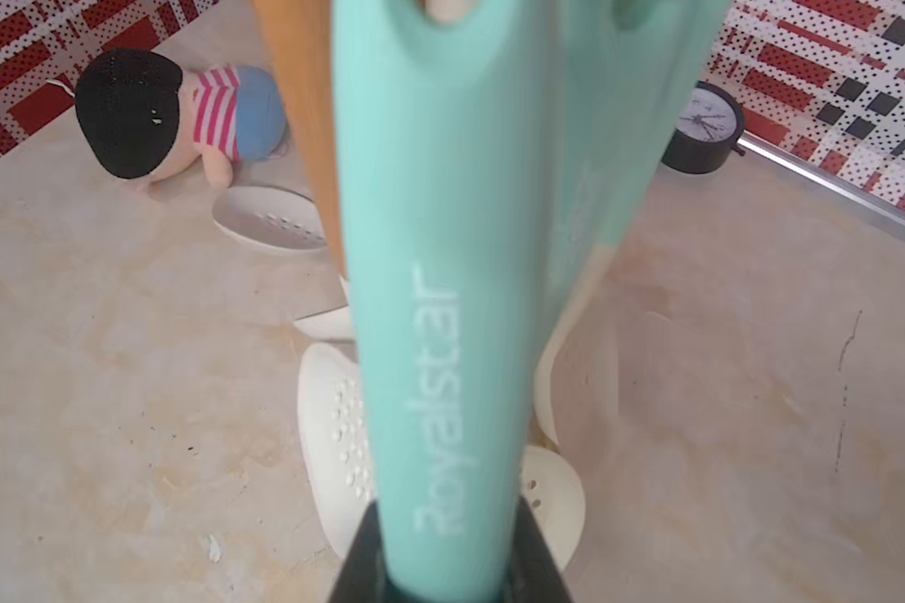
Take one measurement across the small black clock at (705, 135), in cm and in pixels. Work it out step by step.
Real span ≈ 9.3 cm
Opposite edges: (687, 172), (727, 93)
Span in pixels = √((727 - 687)² + (172 - 93)²) = 89 px
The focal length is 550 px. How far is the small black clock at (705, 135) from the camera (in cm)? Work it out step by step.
Depth = focal length · real span / span in pixels = 550 · 9.3 / 89 = 57.5 cm
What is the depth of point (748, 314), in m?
0.490
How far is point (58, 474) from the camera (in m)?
0.406
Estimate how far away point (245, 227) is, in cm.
52.0
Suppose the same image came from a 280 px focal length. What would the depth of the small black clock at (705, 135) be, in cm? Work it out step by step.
Depth = focal length · real span / span in pixels = 280 · 9.3 / 89 = 29.3 cm
